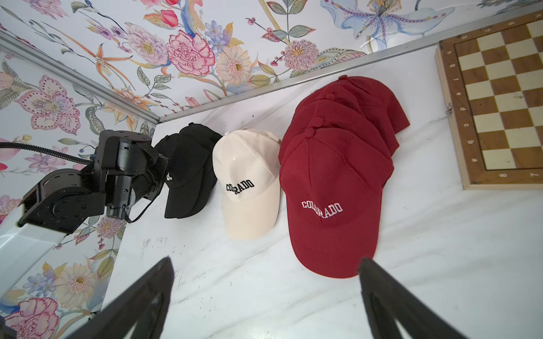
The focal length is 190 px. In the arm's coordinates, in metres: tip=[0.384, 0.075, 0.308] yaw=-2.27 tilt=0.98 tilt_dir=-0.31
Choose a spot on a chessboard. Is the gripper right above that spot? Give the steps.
Chessboard: at (489, 60)
Where the gripper would land: (347, 257)
Offset right in the image ≈ 0.244 m
Offset up in the image ≈ 0.256 m
Image right, in the arm's axes = (cos(yaw), sin(yaw)) = (cos(-2.27), sin(-2.27)) = (-0.644, -0.765)
Image up, in the arm's axes = (-sin(yaw), cos(yaw)) = (0.765, -0.644)
Move = offset right × image right + offset up × image up = 0.244 × (-0.644, -0.765) + 0.256 × (0.765, -0.644) = (0.039, -0.352) m
New position = tip + move = (0.384, 0.075) + (0.039, -0.352) = (0.423, -0.277) m
Length of the move = √(0.039² + (-0.352)²) = 0.354 m
Lined up (within 0.02 m)? 0.354 ≥ 0.02, so no
